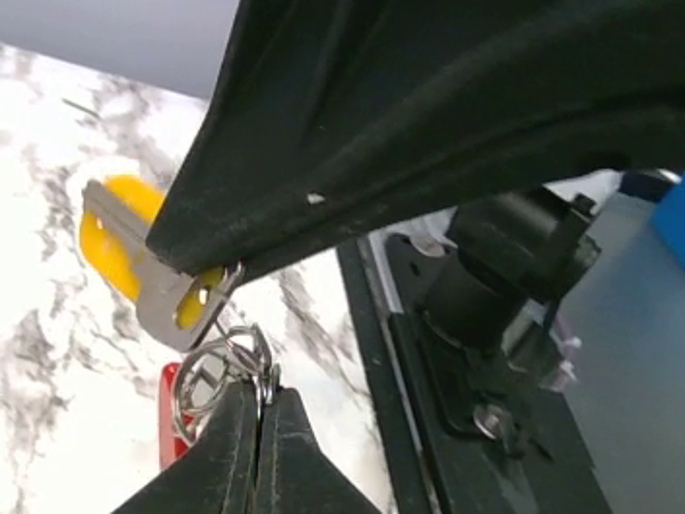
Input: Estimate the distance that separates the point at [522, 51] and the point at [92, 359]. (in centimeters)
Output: approx 35.7 centimeters
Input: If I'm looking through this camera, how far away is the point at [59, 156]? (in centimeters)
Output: Somewhere near 53.5 centimeters.
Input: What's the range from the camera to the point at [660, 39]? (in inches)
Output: Somewhere near 3.8 inches.
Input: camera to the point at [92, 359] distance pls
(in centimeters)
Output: It's 40.9 centimeters away.
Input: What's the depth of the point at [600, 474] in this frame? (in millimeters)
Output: It's about 514 millimeters away.
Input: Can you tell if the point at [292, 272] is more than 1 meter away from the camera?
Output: no
